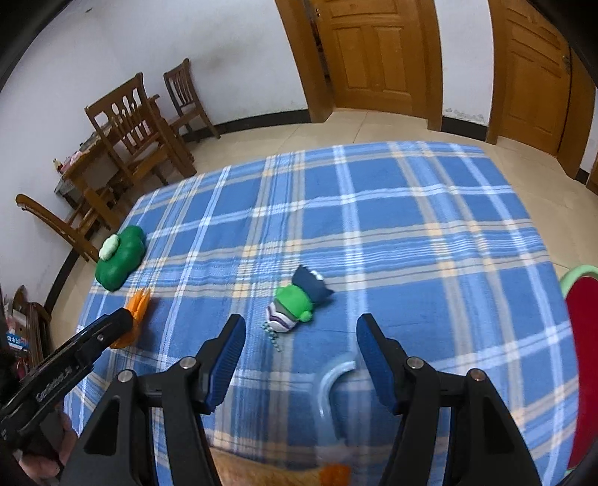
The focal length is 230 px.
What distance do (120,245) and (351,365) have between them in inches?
11.23

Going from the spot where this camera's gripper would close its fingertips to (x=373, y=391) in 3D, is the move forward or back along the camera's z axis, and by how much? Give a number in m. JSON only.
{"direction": "back", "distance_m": 0.019}

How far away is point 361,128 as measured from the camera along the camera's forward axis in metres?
1.37

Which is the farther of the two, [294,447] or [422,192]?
[422,192]

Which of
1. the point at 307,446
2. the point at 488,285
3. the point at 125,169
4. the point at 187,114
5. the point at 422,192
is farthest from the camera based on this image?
the point at 187,114

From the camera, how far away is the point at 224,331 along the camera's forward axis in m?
0.10

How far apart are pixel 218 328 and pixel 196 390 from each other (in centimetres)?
9.7

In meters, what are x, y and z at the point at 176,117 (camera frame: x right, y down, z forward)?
(-1.266, -1.459, 1.774)

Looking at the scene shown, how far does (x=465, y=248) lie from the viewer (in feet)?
0.47

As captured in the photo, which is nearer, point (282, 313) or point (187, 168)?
point (282, 313)

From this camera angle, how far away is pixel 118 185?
1.10 meters

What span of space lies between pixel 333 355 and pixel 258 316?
59 mm

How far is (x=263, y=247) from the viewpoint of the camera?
19.2 centimetres

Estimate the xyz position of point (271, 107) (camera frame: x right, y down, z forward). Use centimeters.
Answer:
(-23.2, -125.6, 158.0)

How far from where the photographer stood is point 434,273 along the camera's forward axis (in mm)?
140

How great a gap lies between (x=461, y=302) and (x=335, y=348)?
89mm

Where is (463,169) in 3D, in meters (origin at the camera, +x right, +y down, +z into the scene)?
(0.179, -0.099, 0.190)

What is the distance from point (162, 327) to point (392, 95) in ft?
6.35

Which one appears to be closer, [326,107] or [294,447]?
[294,447]

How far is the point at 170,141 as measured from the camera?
1.19 m

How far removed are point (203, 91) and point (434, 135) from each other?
1.96 metres

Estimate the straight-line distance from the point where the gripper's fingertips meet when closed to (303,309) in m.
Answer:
0.009

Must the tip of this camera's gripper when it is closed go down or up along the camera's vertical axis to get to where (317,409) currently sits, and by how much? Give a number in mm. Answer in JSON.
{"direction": "down", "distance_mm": 50}

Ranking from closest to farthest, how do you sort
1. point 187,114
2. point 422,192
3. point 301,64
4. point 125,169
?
point 422,192 → point 125,169 → point 301,64 → point 187,114

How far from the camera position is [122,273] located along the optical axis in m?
0.21

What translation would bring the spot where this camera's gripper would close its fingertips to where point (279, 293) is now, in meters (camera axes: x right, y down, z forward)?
(-0.014, -0.015, 0.015)

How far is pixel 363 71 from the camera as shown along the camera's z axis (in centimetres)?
127.4
